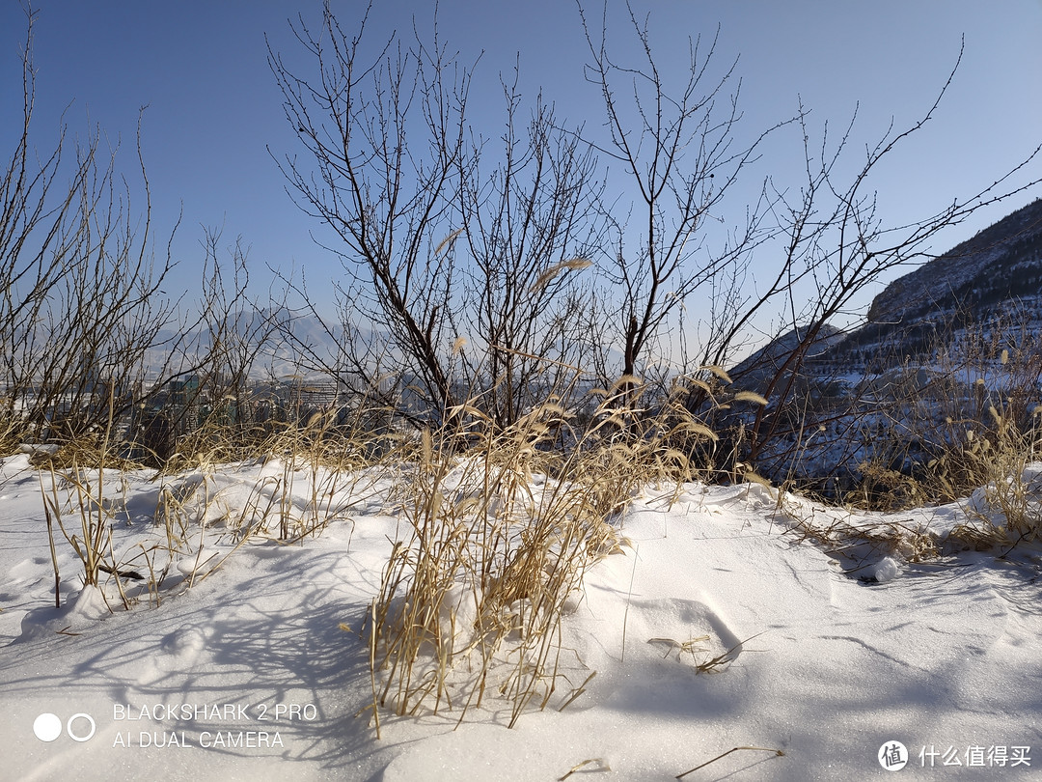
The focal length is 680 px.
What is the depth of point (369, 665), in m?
1.062
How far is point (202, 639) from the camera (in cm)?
107.2
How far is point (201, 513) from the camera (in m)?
1.612
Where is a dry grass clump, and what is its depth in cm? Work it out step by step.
Location: (508, 547)
Edge pixels: (377, 729), (634, 378)
Size in the image = √((634 - 377)² + (729 - 378)²) = 435 px
Real size ≈ 75.0 cm
Distance from the camera = focal length × real size / size in the image = 680 × 75.0 / 435 = 117.2 cm
